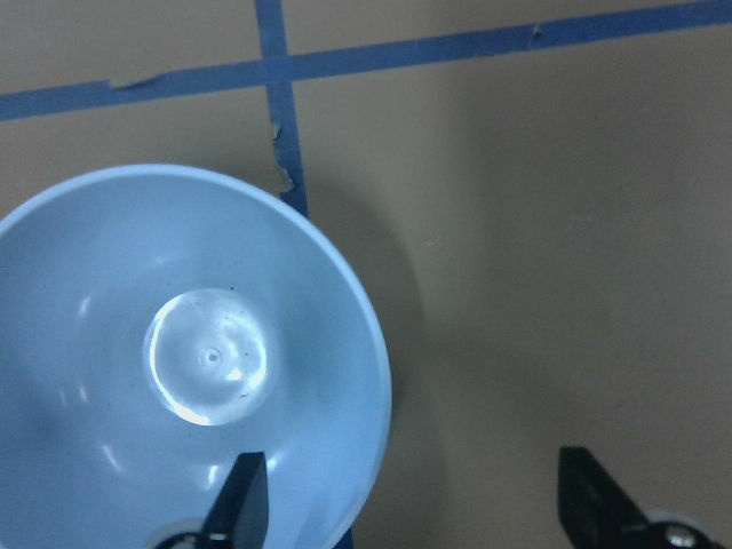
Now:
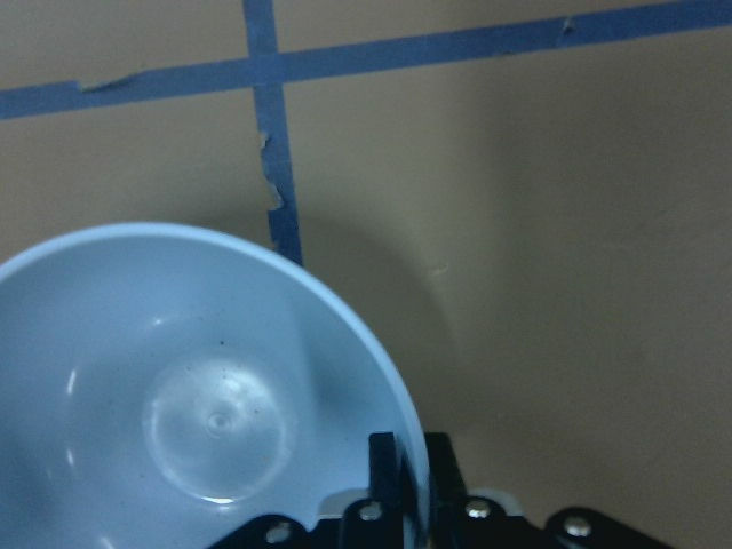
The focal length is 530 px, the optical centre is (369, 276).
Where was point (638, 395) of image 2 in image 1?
[605, 348]
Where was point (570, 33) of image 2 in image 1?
[539, 37]
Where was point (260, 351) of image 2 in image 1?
[275, 317]
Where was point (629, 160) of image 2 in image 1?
[591, 145]
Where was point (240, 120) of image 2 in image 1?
[255, 114]
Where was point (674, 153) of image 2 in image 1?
[629, 139]
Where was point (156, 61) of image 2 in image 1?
[179, 62]
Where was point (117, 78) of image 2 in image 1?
[144, 78]
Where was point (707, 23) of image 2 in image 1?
[654, 28]
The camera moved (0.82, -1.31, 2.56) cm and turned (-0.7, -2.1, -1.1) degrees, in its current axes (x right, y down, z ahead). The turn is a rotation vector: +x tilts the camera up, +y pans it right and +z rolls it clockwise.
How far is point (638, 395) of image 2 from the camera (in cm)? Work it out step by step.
Same point in image 1: (605, 348)
Lens distortion: small
Corrected for the turn = (605, 348) rotated by (0.7, 2.1, 1.1) degrees = (627, 347)
Shift in y = 347 − 395 = -48 px
Pixels from centre = 347 − 276 = 71 px
Depth = (focal length × move down − pixels from centre × move ahead) / shift = (530 × (-1.31) − 71 × 2.56) / (-48) = (-694.3 − 181.76) / (-48) = -876.06 / (-48) = 18.3 cm
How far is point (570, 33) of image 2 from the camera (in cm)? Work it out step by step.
Same point in image 1: (539, 37)
Lens distortion: small
Corrected for the turn = (539, 37) rotated by (0.7, 2.1, 1.1) degrees = (566, 30)
Shift in x = 566 − 570 = -4 px, too small to triangulate
Depth by eye ≈ 17.4 cm
